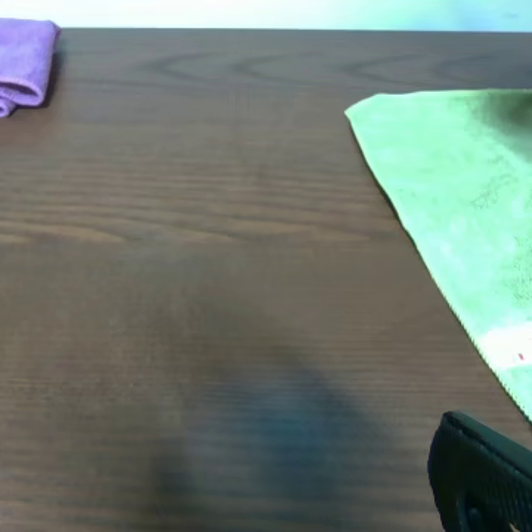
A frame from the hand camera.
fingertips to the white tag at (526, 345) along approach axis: 5.7 in
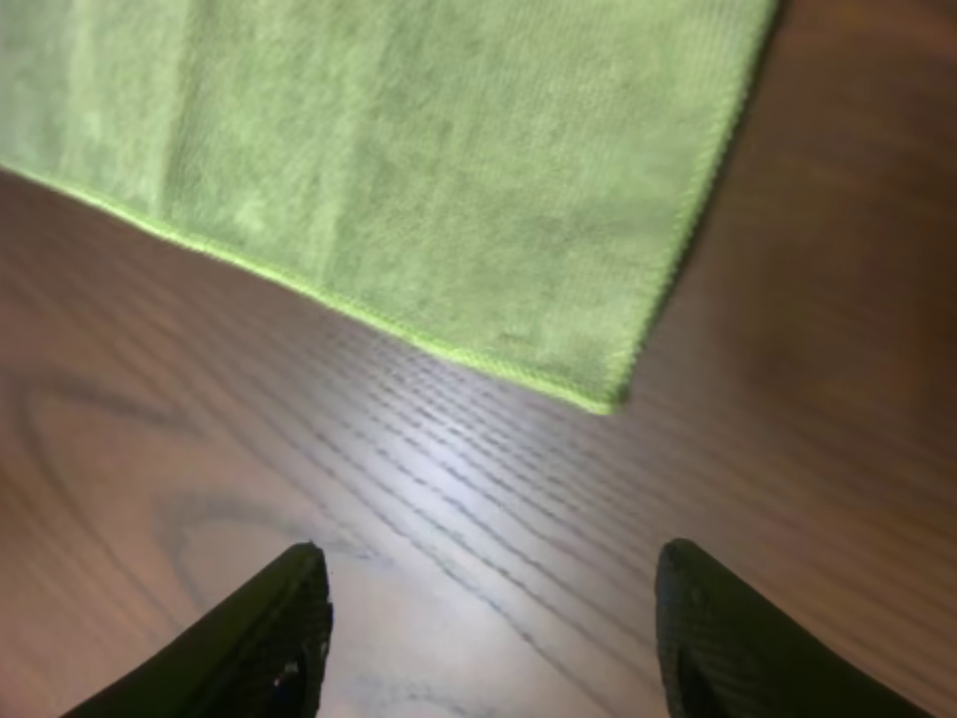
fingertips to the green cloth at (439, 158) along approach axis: 4.2 in
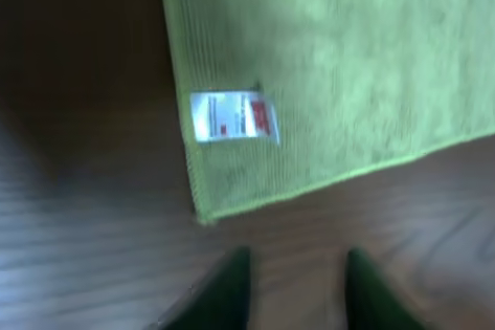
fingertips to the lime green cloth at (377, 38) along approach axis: 5.2 in
